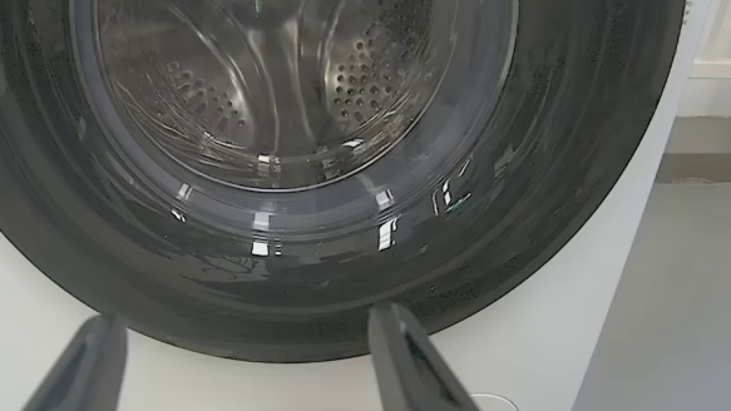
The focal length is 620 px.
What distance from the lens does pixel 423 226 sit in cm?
47.7

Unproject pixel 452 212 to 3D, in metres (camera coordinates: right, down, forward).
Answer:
(0.063, 0.006, 0.473)

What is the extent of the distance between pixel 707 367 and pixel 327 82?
68.8 cm

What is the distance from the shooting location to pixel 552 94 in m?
0.43

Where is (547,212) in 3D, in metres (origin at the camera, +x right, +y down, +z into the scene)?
(0.126, 0.006, 0.459)

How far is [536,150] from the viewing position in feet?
1.46

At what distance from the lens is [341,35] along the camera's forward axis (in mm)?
455

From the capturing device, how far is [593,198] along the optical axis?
0.45 metres

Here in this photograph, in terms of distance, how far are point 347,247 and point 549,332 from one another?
0.21m

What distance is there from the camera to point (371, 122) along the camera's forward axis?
48.9cm

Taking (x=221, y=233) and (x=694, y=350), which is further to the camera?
(x=694, y=350)

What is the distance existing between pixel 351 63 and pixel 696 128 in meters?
1.34

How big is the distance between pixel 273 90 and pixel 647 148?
11.13 inches

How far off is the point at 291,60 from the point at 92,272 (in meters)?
0.21

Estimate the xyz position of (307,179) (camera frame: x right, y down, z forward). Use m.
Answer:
(-0.046, -0.019, 0.497)

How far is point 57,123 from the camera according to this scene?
389 mm

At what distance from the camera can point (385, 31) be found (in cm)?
45.7

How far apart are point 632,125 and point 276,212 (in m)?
0.25

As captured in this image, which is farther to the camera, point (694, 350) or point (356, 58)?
point (694, 350)

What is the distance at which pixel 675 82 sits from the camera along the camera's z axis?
1.556 feet
